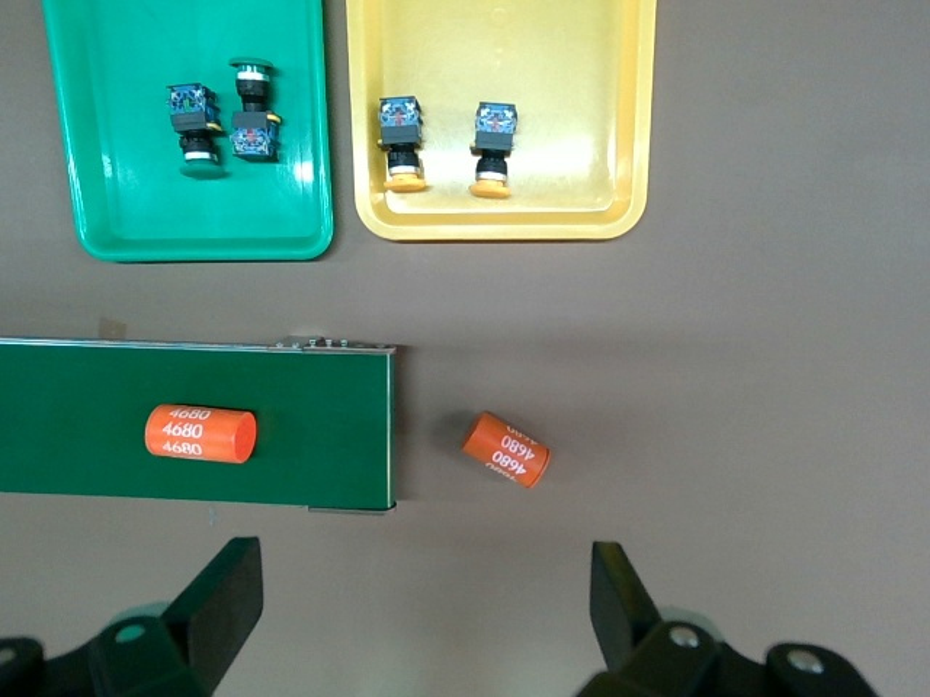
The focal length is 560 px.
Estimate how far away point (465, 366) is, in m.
0.57
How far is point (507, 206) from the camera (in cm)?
53.8
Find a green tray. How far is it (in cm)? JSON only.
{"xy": [121, 51], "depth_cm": 52.8}
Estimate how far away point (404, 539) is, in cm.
61.3
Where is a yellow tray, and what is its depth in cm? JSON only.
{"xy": [570, 61], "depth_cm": 51.0}
